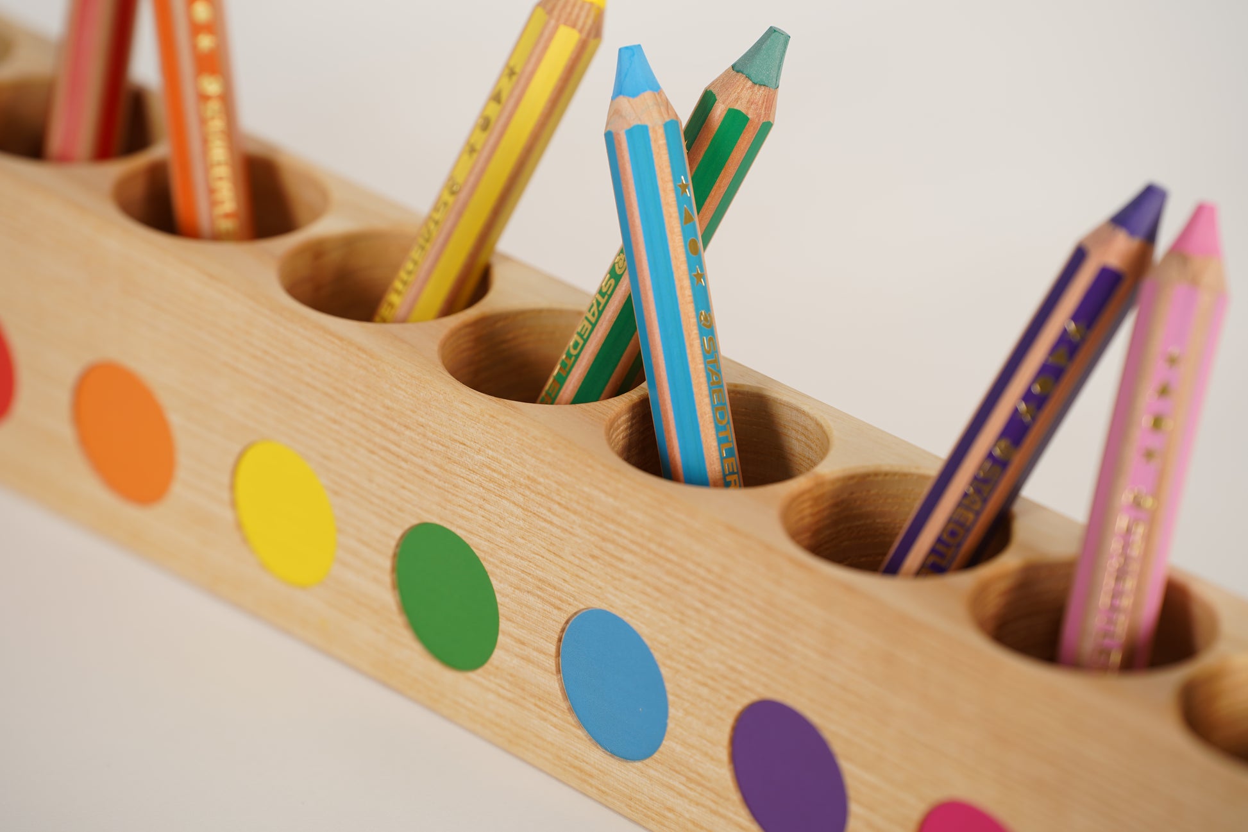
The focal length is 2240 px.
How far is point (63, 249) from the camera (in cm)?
49.8
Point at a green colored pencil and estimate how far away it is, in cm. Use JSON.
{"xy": [714, 191], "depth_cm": 43.2}
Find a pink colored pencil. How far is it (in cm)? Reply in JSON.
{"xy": [1148, 453], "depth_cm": 37.2}
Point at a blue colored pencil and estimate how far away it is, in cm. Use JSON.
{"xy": [670, 279], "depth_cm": 41.6}
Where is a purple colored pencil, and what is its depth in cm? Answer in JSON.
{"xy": [1030, 395], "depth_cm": 39.0}
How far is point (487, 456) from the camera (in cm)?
44.0
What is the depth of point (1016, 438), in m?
0.394
